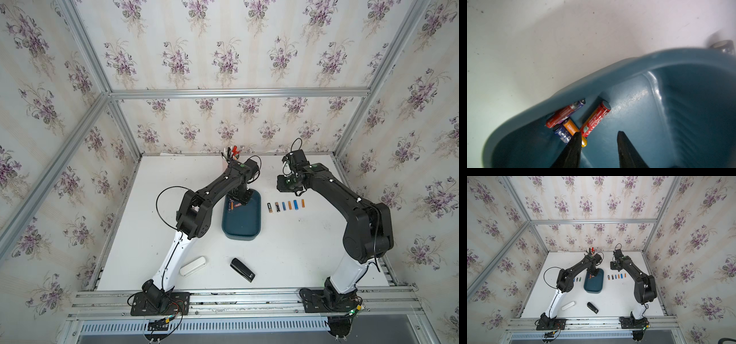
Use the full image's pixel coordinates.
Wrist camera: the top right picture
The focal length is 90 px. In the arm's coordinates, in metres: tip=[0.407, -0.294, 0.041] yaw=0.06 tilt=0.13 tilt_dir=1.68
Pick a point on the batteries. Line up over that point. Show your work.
Batteries: pixel (595, 119)
Going straight down, the gripper lands at: (600, 122)
Offset right in the image ≈ -0.007 m
Offset up in the image ≈ 0.004 m
Image right, in the arm's axes = (cos(yaw), sin(yaw)) = (cos(0.06), sin(0.06)) = (0.998, 0.060)
Image up, in the arm's axes = (-sin(yaw), cos(yaw)) = (-0.060, 0.998)
Move = offset right · image right + offset up · image up = -0.007 · (0.998, 0.060) + 0.004 · (-0.060, 0.998) = (-0.007, 0.004) m
Goal = tip + move = (0.407, -0.294) + (-0.007, 0.004) = (0.400, -0.290) m
Distance to move = √((-0.007)² + 0.004²) = 0.008 m
Lined up to begin with (within 0.02 m)? 0.008 < 0.02, so yes
